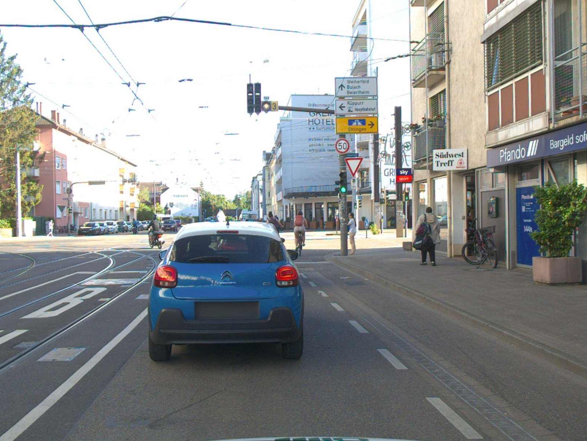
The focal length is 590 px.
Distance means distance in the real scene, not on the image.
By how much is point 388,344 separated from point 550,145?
6.75 meters

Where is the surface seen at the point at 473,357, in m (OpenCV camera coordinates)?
(2.00, 1.45, 6.59)

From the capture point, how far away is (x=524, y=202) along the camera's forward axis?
1441 centimetres

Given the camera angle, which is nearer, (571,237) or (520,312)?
(520,312)

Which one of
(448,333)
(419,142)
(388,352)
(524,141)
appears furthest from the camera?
(419,142)

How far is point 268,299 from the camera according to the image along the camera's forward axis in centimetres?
605

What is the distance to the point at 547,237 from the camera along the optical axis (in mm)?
11585

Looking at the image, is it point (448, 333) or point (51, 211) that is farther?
point (51, 211)

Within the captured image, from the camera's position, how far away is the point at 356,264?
59.9ft

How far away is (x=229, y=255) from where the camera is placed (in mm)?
6148

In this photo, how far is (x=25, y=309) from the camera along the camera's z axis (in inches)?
404

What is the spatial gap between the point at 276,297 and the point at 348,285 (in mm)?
8064

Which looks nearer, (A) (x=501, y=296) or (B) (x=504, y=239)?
(A) (x=501, y=296)

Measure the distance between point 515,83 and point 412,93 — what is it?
10.2 metres

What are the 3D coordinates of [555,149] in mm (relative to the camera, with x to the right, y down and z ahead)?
(5223, -1345, 11820)

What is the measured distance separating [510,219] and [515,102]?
2975 millimetres

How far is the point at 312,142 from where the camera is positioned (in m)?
74.2

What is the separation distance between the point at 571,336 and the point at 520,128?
7.04m

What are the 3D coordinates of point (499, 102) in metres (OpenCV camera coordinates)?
(4.92, -2.68, 14.13)

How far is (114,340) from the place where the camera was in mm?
7574

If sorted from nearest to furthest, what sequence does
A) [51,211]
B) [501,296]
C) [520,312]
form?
1. [520,312]
2. [501,296]
3. [51,211]

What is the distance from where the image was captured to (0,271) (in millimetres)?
18049

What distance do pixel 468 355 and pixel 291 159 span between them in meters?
68.0
